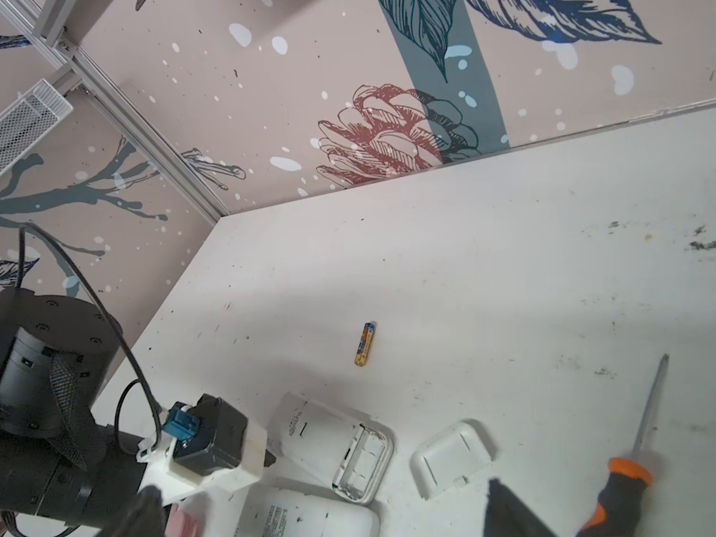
**Question:** What horizontal direction, left or right, takes the loose white battery cover located at column 452, row 456 to the orange-and-black-handled screwdriver located at column 613, row 516 in this picture? Answer in JSON.
**Answer:** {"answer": "right"}

**Question:** Should the gripper go up or down in the frame to approach the orange-and-black-handled screwdriver located at column 613, row 516? Answer in JSON.
**Answer:** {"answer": "down"}

